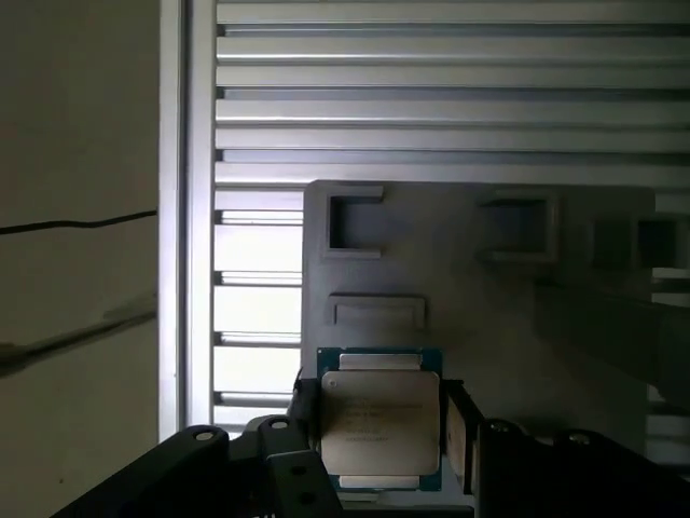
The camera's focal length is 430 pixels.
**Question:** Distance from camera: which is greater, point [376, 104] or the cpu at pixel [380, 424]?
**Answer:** Point [376, 104]

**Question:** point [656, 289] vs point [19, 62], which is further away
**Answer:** Point [19, 62]

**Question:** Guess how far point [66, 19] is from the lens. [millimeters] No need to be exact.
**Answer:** About 1087mm

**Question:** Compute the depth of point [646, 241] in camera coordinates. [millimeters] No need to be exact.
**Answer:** About 241mm

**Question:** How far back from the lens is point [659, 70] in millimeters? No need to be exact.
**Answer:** About 261mm

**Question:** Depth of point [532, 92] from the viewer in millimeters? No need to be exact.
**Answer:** About 265mm

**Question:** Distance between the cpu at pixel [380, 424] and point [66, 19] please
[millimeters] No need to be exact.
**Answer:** About 1373mm

